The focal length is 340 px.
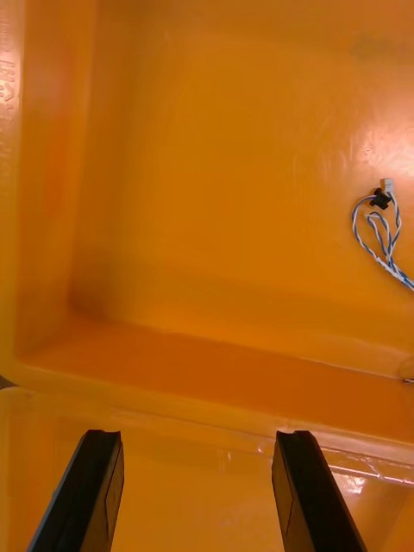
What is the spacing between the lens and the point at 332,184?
0.711 feet

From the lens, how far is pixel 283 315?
0.244m

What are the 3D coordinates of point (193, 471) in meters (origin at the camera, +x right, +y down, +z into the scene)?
(-0.005, 0.166, 0.287)

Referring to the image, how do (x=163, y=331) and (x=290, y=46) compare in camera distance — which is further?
(x=163, y=331)

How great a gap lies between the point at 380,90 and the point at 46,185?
202 millimetres

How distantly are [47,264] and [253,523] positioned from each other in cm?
28.2

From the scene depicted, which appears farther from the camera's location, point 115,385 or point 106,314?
point 106,314

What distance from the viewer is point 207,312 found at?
0.246m

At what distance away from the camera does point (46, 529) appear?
0.226ft

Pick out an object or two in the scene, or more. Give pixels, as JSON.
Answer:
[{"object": "blue-white cable", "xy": [380, 230]}]

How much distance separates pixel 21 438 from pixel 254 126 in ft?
0.817

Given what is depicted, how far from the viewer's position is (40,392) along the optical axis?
0.647ft

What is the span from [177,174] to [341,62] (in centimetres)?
11.7

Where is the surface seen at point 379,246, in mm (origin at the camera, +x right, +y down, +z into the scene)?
(119, -20, 225)

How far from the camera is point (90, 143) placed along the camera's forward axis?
219mm

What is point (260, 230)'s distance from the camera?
22.7cm

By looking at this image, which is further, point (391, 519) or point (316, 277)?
point (391, 519)

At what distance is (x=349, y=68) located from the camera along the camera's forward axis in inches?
7.79
